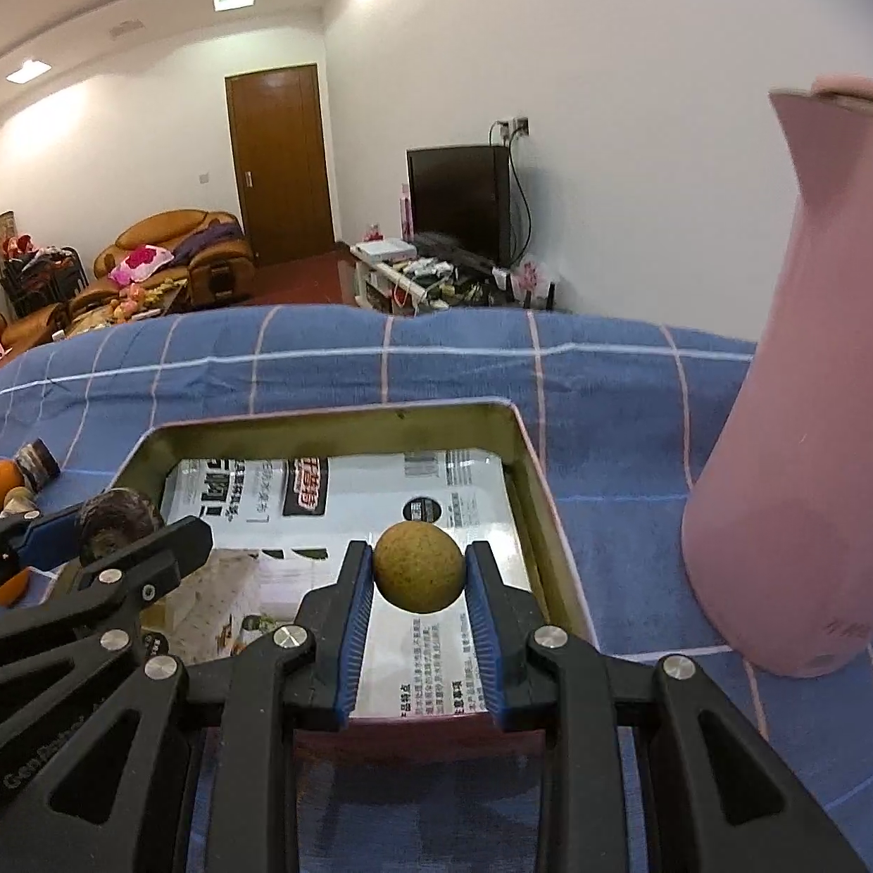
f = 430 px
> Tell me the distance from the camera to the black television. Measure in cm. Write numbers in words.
one hundred forty-five centimetres
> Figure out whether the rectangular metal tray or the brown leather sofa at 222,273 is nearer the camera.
the rectangular metal tray
